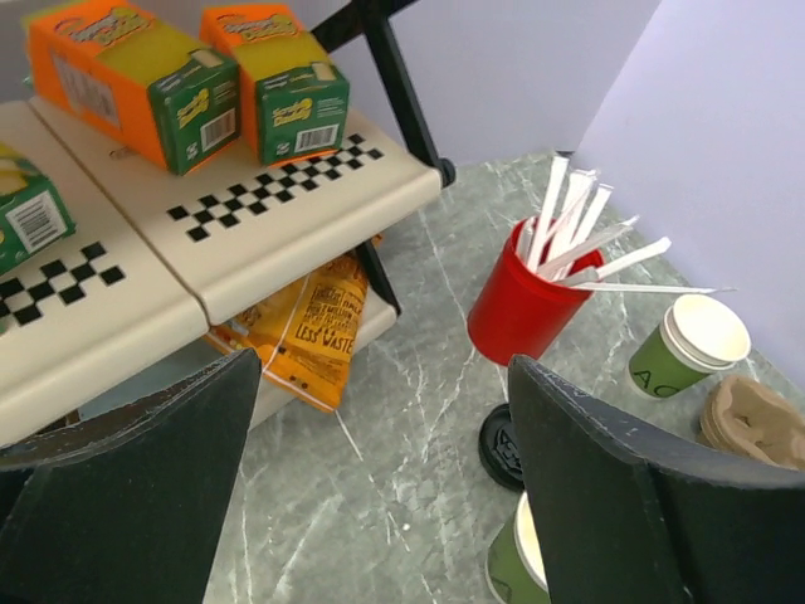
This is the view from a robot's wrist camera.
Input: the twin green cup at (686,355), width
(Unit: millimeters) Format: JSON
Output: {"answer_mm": 85}
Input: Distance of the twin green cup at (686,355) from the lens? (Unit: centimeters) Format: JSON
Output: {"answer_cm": 53}
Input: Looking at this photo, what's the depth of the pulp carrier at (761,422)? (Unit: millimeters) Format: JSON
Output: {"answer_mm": 585}
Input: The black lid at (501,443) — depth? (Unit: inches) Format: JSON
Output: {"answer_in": 21}
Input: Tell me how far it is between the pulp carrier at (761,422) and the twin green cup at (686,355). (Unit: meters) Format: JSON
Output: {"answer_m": 0.16}
